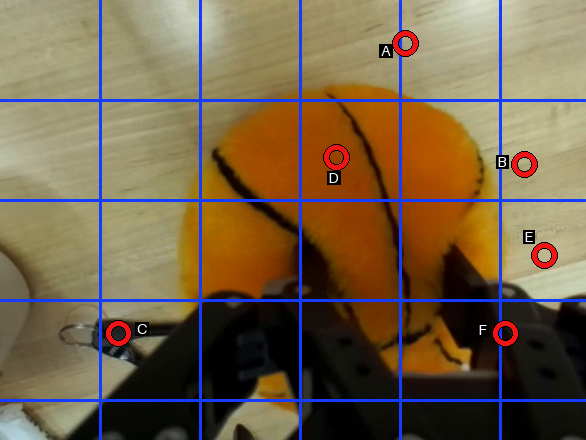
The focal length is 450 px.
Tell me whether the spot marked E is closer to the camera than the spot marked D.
no
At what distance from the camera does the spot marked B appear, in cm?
23.4
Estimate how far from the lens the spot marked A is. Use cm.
19.8
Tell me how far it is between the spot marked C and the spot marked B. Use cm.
23.9
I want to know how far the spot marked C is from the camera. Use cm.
25.2
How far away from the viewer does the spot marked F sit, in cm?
9.8
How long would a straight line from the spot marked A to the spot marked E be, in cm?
15.6
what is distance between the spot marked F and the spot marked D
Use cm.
7.5
